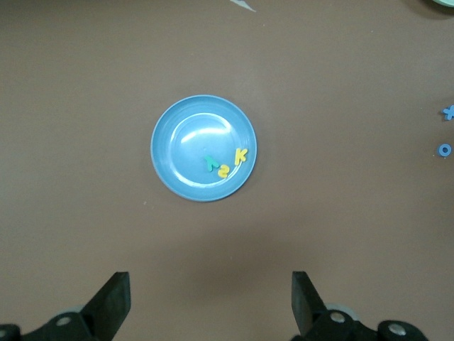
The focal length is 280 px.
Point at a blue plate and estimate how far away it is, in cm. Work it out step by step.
Position in the image: (202, 135)
Opposite edges: (150, 148), (256, 148)
Size in pixels = 256 - 150 = 106 px
Physical size: about 19.8 cm
Depth = focal length * physical size / size in pixels = 280 * 19.8 / 106 = 52.3 cm
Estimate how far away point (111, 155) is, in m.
0.535
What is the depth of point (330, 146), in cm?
54.5
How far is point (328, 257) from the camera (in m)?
0.549
